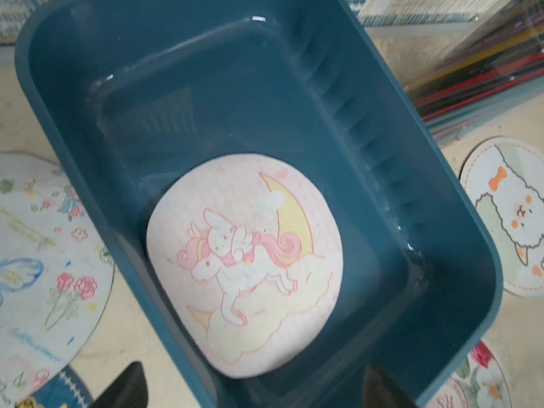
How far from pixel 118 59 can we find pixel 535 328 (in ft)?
1.597

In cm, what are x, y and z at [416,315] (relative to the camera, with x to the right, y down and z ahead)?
(12.9, 9.4, 25.6)

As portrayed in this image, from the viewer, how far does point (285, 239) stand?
248mm

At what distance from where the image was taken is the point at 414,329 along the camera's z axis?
0.800ft

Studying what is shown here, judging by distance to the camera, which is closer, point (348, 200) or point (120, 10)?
point (120, 10)

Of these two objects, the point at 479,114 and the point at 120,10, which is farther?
the point at 479,114

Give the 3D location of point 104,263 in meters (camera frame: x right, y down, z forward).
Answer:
(-0.133, 0.044, 0.224)

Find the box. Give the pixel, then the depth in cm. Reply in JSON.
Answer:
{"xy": [443, 189], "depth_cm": 24.4}

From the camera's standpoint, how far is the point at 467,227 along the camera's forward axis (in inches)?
9.45

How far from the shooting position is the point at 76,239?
8.75 inches

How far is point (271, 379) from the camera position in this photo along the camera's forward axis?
0.231 metres

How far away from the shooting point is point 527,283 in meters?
0.324

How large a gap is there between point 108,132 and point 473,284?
1.074 ft

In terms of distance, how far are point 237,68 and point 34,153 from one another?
18.7cm

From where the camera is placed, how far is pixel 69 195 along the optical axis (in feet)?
0.744

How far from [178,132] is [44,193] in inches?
4.52

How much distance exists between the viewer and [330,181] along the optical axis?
285mm

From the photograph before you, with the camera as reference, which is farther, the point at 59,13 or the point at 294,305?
the point at 294,305
